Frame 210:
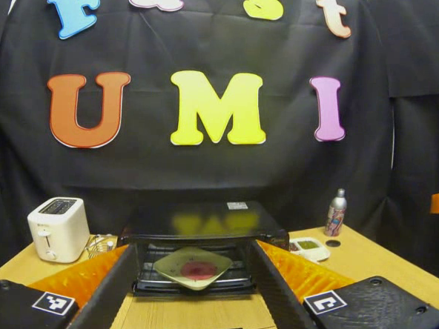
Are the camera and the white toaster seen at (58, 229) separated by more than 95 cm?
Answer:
no
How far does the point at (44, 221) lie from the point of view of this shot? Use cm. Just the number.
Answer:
43.4
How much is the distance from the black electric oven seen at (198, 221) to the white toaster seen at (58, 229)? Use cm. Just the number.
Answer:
33.7
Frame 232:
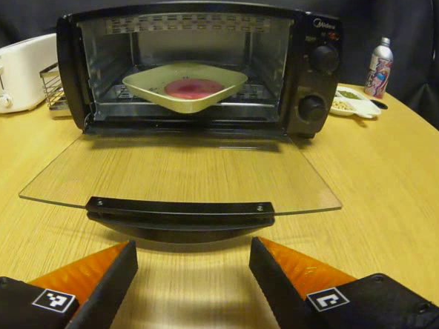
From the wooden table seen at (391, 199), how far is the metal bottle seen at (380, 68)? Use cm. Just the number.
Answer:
42.1
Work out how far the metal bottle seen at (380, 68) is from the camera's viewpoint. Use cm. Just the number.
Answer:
44.2
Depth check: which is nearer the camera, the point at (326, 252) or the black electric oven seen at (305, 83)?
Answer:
point at (326, 252)
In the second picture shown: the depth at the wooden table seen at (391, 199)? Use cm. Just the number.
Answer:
23.1
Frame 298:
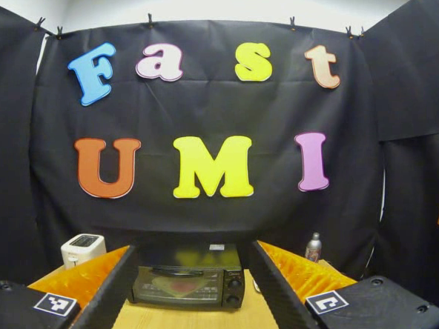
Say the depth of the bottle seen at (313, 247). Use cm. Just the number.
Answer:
79.4
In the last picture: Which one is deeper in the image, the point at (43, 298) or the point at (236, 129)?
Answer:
point at (236, 129)
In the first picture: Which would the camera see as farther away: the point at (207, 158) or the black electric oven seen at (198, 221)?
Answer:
point at (207, 158)
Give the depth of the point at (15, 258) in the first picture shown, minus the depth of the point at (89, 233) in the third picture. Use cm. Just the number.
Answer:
-47.6
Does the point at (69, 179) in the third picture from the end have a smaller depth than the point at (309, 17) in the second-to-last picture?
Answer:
no
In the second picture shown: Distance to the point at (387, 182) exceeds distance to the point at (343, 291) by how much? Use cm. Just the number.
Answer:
17.8
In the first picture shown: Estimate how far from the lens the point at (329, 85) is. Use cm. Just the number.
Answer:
85.0
